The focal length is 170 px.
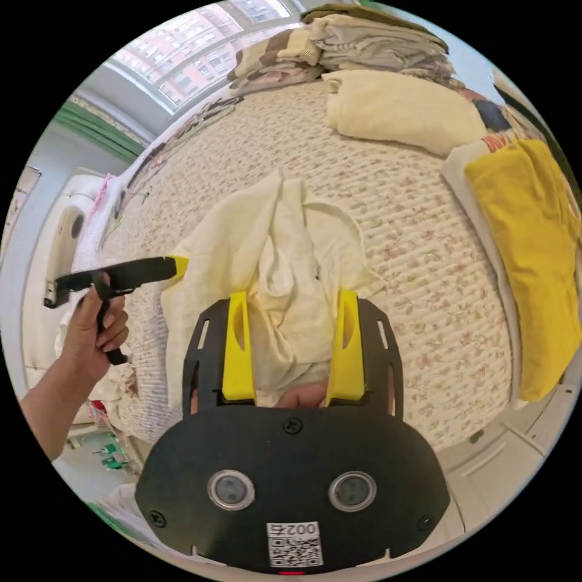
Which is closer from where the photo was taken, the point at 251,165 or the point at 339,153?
the point at 339,153

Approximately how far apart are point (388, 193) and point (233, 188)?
0.243 metres

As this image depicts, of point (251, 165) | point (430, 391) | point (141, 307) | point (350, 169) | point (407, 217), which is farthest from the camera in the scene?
point (141, 307)

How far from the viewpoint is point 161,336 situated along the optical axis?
252 mm

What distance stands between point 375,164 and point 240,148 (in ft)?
0.944

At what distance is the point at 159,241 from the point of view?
1.024 feet

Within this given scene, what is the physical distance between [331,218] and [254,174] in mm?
173

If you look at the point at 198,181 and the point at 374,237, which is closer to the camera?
the point at 374,237

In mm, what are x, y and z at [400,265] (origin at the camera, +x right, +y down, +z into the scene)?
(108, -28, 149)

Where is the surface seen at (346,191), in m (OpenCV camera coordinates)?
(0.064, -0.123, 0.176)

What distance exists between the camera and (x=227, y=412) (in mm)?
46

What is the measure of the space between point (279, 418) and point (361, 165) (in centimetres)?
26.3

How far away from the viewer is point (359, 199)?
0.170 meters

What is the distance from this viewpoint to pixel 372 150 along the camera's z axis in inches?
6.79

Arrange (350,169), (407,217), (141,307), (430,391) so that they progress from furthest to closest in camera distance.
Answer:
(141,307) → (350,169) → (407,217) → (430,391)

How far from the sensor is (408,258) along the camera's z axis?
0.482 ft

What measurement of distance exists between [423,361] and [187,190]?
0.527 meters

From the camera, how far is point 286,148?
22.8 centimetres

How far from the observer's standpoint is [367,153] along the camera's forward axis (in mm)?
175

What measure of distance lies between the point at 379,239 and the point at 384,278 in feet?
0.137

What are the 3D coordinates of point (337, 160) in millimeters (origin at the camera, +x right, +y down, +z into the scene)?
(62, -186, 189)

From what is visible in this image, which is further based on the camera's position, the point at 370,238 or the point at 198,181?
the point at 198,181

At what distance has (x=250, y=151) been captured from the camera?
260 millimetres
